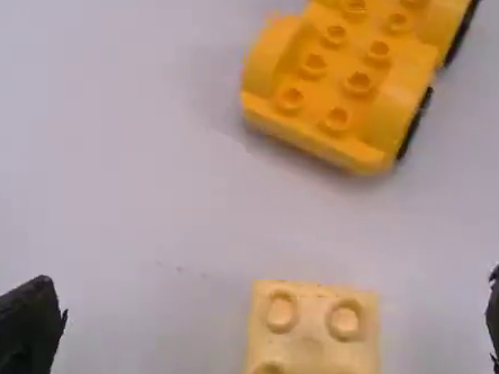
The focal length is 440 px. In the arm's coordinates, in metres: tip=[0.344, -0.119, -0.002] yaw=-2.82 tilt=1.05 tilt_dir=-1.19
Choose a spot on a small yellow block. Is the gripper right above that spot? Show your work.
Small yellow block: at (311, 349)
Where the gripper would land: (282, 315)
Error right in the picture ≈ 0.007 m
Error up in the picture ≈ -0.009 m
Picture right, in the arm's axes = (cos(yaw), sin(yaw)) = (cos(-2.82), sin(-2.82)) = (-0.949, -0.316)
Picture up, in the arm's axes = (-sin(yaw), cos(yaw)) = (0.316, -0.949)
Move = error right × picture right + error up × picture up = 0.007 × (-0.949, -0.316) + (-0.009) × (0.316, -0.949) = (-0.009, 0.006) m
Target = tip + move = (0.344, -0.119) + (-0.009, 0.006) = (0.335, -0.113) m
Length of the move = √((-0.009)² + 0.006²) = 0.011 m
Lined up (within 0.02 m)? 0.011 < 0.02, so yes
